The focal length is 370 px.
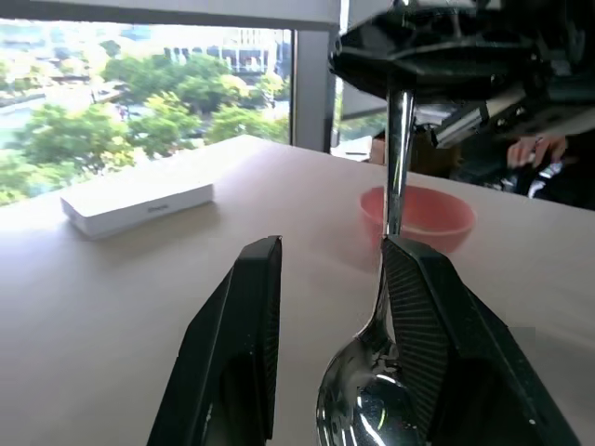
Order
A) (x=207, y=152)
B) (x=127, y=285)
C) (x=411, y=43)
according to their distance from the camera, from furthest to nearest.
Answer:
(x=207, y=152), (x=127, y=285), (x=411, y=43)

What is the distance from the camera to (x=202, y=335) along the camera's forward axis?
66 mm

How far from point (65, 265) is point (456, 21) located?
15.75 inches

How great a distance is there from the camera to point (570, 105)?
0.435 ft

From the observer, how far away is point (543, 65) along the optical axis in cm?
12.4

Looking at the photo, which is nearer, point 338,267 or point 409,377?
point 409,377

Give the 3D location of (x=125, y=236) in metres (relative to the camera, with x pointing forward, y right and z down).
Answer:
(0.429, -0.199, 0.017)

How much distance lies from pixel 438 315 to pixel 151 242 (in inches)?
15.83

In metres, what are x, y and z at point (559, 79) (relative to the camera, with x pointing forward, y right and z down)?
(0.125, 0.086, -0.047)

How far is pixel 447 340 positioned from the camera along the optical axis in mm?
64

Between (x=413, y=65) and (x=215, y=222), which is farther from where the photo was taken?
(x=215, y=222)

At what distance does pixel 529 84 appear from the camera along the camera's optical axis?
128mm

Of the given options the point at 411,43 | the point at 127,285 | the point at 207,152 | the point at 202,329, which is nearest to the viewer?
the point at 202,329

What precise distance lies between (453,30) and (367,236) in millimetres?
323

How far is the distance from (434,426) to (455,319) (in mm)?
21

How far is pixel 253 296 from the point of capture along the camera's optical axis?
2.78 inches

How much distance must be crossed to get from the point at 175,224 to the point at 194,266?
0.098 meters

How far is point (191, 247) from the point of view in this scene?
413mm

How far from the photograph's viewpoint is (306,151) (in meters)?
0.765

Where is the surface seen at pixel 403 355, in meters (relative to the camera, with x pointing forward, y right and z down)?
(0.083, 0.023, 0.030)

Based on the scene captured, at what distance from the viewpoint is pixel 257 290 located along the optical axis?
72 millimetres

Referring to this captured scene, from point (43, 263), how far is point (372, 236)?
1.118ft

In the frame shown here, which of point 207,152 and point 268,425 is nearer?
point 268,425
